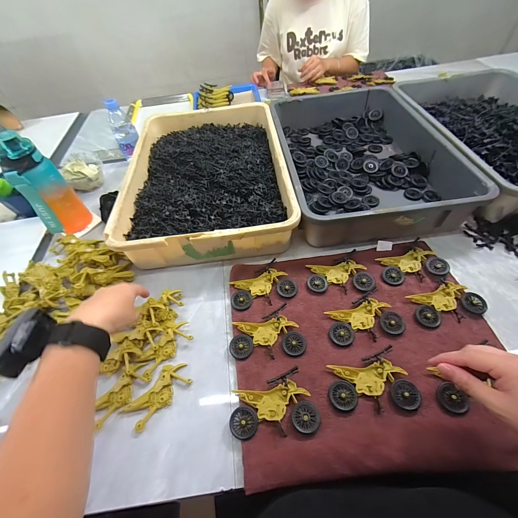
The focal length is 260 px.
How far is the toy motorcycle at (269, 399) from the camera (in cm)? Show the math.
Endpoints: (229, 426), (310, 394)
Actual span ≈ 12.2 cm
Span in pixels = √((310 − 229)² + (426 − 394)²) = 87 px
Distance from the camera = focal length × actual span ÷ span in pixels = 260 × 12.2 ÷ 87 = 36.5 cm
